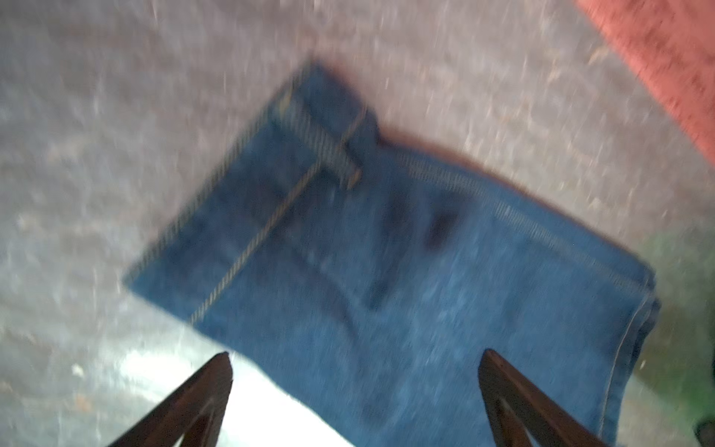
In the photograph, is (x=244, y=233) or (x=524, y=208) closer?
(x=244, y=233)

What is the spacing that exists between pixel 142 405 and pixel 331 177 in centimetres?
18.9

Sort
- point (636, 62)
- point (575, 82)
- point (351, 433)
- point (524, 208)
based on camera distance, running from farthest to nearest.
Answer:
point (636, 62)
point (575, 82)
point (524, 208)
point (351, 433)

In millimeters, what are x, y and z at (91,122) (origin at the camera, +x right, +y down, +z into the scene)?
(-165, -58, 157)

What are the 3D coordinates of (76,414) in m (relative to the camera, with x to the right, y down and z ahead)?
(-0.170, 0.110, 0.153)

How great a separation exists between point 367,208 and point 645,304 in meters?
0.347

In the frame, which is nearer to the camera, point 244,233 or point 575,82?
point 244,233

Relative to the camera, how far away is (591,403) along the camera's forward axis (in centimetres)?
25.6

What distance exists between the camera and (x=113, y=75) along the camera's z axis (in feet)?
0.526

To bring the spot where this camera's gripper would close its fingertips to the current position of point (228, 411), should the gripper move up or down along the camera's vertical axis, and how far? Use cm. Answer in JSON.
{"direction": "down", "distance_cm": 7.3}

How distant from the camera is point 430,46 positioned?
225 mm

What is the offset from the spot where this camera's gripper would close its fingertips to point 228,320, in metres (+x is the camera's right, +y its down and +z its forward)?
(-0.087, 0.013, 0.080)

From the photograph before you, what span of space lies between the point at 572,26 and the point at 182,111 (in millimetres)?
393

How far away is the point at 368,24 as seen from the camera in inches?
8.23

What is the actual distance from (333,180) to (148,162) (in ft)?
0.403

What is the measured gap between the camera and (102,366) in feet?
0.514

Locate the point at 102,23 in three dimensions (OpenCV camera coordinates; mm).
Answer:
(-160, -118, 159)

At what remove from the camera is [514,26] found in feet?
0.829

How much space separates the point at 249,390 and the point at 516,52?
1.211 ft

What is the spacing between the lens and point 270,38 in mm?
187

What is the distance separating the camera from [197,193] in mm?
172

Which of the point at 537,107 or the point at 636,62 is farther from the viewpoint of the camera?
the point at 636,62

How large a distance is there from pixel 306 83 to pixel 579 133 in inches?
11.68

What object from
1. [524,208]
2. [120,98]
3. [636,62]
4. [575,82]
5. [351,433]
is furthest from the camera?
[636,62]

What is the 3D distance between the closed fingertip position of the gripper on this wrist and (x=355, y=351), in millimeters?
104

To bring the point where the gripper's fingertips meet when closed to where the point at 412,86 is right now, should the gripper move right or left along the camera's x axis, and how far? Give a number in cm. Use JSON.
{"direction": "right", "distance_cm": 5.1}

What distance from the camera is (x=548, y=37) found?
0.265m
